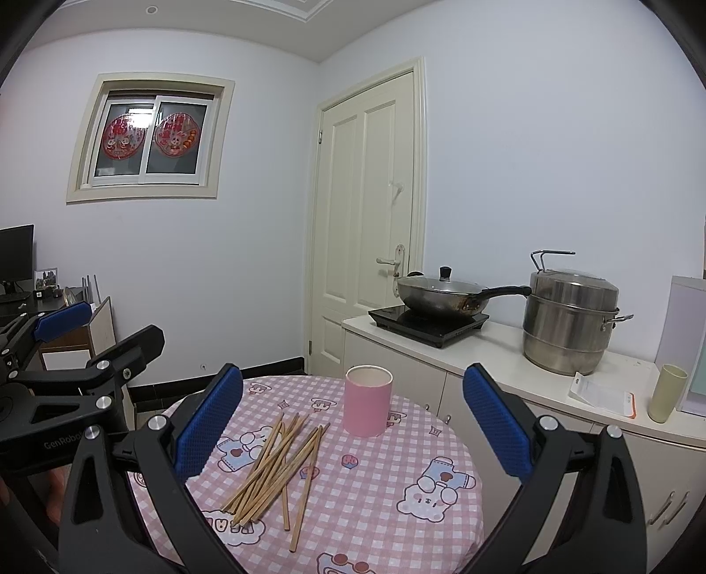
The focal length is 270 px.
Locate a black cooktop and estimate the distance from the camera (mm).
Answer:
[428, 325], 758 mm

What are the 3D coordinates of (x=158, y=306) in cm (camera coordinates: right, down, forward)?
(-116.8, 10.8, 134.7)

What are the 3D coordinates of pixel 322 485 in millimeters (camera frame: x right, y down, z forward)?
(-41, 275, 308)

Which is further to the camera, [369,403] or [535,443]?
[369,403]

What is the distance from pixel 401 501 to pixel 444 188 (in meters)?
1.12

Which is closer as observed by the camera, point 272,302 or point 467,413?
point 467,413

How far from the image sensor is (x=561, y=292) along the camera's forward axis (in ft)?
1.62

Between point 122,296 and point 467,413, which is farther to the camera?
point 122,296

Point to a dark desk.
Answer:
[27,305]

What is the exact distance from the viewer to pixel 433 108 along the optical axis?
41.50 inches

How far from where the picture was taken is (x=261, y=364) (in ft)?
6.12

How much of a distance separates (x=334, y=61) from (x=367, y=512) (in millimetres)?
2431

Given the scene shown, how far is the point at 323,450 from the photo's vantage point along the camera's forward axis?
0.39 meters

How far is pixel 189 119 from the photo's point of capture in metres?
1.30

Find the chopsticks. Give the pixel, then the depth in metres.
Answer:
(278, 468), 0.329 metres

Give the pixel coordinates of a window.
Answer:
[150, 139]

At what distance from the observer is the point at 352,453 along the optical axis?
38.4 centimetres

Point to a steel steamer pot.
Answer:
[569, 322]

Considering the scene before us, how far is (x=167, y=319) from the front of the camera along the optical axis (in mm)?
1395

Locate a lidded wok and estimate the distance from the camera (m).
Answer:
(441,296), 0.732 m

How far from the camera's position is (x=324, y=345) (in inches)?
73.48

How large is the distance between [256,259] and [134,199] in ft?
3.00

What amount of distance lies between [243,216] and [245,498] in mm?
1644
